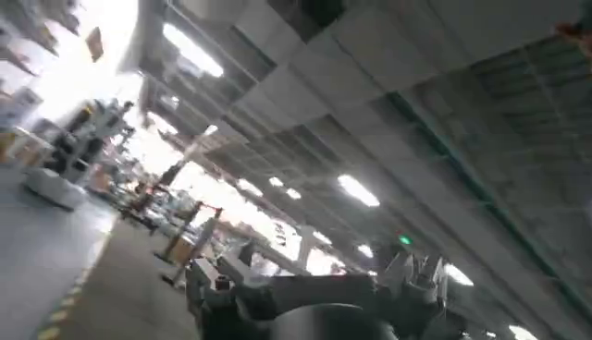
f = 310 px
In terms of depth, which comes first from the camera: pixel (10, 233) or pixel (217, 153)?
Answer: pixel (10, 233)
is the camera less than 2 m away from pixel (134, 257)
Yes or no?
Answer: No
checking depth order, pixel (18, 239) or pixel (18, 30) nearer the camera?
Answer: pixel (18, 239)
Tell me the distance from the viewpoint to pixel (324, 131). In m, please. Number only.
Answer: 5.77
What is the depth value of pixel (53, 256)? In m, please. Number only.
Answer: 2.22
